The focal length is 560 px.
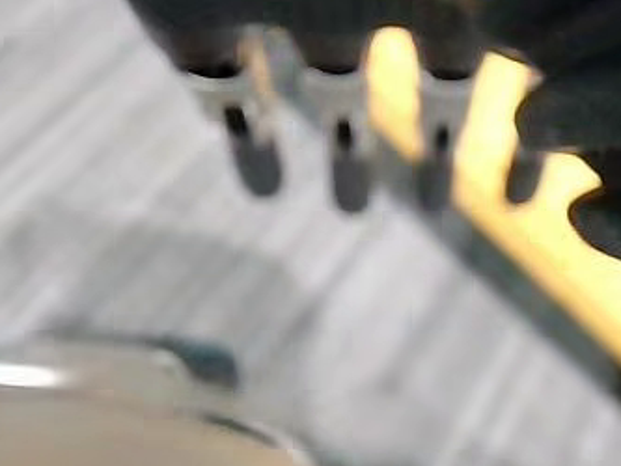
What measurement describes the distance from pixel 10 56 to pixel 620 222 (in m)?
0.62

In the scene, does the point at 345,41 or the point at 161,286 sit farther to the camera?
the point at 161,286

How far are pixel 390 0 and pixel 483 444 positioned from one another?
615 millimetres

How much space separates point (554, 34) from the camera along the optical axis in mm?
65

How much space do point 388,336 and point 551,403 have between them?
23.4cm

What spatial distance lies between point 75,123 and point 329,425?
1.245 ft

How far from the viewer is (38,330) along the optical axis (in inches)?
20.31

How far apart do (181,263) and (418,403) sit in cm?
29.3

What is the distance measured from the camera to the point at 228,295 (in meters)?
0.57

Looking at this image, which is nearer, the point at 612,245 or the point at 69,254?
the point at 612,245

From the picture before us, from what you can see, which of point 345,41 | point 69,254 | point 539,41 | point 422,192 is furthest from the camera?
point 69,254

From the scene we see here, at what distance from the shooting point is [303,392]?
56.9 cm

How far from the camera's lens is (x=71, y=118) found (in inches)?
22.75

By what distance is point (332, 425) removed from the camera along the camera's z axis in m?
0.57

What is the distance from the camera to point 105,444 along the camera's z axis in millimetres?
189

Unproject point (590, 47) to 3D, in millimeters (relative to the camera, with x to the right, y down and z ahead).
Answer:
(30, -20, 62)

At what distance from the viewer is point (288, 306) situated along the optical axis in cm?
58.9

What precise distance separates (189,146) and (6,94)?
0.524ft

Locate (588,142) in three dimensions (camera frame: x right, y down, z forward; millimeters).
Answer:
(32, -10, 64)

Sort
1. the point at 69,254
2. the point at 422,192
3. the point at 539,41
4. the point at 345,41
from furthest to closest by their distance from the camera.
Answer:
the point at 69,254
the point at 422,192
the point at 345,41
the point at 539,41

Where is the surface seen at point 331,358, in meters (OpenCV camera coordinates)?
(0.023, 0.133, 0.587)

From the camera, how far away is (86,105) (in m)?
0.58
